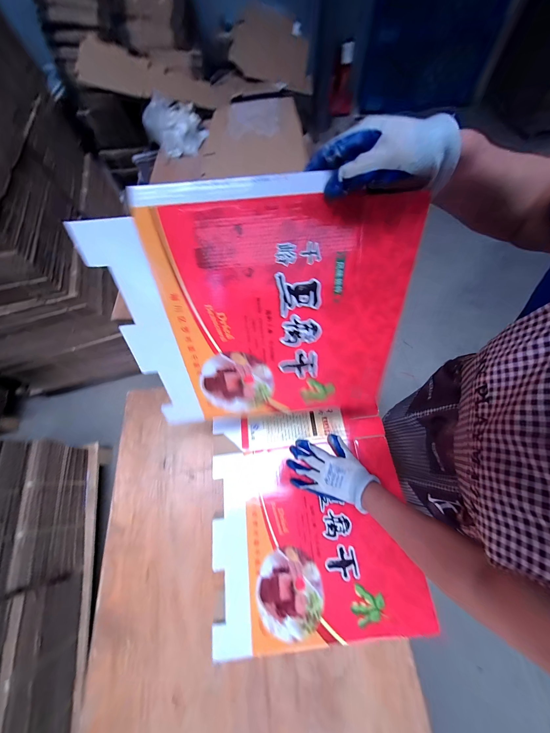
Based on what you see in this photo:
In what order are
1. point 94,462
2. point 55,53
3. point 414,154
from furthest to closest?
point 55,53
point 94,462
point 414,154

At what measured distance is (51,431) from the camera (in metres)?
1.485

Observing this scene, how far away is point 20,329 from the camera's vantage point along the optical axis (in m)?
1.017

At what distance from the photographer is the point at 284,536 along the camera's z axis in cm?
51.1

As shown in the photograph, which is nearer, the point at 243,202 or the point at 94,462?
the point at 243,202

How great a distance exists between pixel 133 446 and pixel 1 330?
929 millimetres

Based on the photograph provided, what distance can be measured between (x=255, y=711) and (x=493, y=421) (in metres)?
0.602

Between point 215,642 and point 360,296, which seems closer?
point 360,296

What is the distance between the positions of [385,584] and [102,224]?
2.418 feet

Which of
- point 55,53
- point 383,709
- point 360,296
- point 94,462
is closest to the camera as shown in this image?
point 360,296

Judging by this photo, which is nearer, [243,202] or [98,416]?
[243,202]

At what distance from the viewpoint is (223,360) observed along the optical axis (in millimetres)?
400

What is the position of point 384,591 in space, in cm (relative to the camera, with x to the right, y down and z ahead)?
(21.0, 43.0, 46.8)

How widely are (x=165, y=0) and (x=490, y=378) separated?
2512 mm

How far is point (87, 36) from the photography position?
1442 mm

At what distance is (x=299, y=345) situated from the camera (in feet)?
1.272

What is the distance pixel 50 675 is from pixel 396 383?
193.2 centimetres

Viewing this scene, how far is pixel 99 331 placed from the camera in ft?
3.780

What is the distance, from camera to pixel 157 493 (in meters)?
0.567

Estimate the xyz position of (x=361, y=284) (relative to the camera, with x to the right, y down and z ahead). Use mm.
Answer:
(118, -112, 334)

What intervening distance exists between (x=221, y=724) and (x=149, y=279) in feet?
2.335

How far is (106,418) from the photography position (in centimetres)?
175.8

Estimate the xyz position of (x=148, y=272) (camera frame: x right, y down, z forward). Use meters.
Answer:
(-0.161, -0.120, 0.312)
